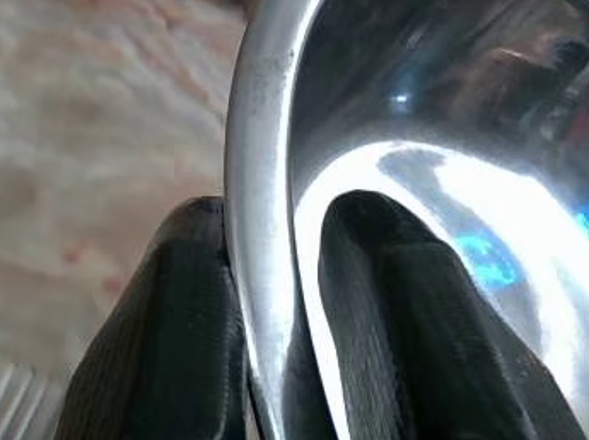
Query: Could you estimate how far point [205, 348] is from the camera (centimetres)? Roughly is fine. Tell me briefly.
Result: Maybe 6 centimeters.
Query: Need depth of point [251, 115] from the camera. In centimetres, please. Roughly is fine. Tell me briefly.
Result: Roughly 9 centimeters.
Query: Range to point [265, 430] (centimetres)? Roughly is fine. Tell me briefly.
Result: 7 centimeters or so.
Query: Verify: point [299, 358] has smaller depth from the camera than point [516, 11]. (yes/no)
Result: yes
